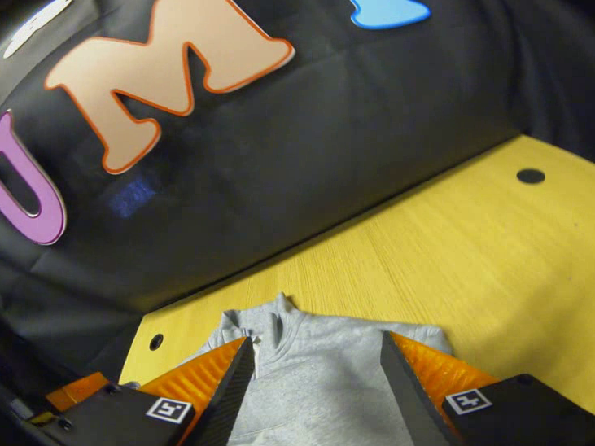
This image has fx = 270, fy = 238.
> How far does the camera sit from the spot at (500, 242)? Round it.
about 12in
> Compute the depth of the spot at (277, 51) in camera coordinates. Round it.
about 12in
> Is it the case that the spot at (492, 98) is closer to the camera than the spot at (127, 343)? Reply YES or NO.
YES
> How far back from the lens is the spot at (312, 313)? Round it.
about 15in
> I need to know: is the spot at (276, 261) nearer the camera than the spot at (304, 67) is? Reply YES or NO.
NO
> Now find how far the spot at (304, 67) is from the spot at (312, 313). Round it.
about 16in
> Any idea how far the spot at (276, 261) is from the spot at (127, 343)? Round it.
about 21in
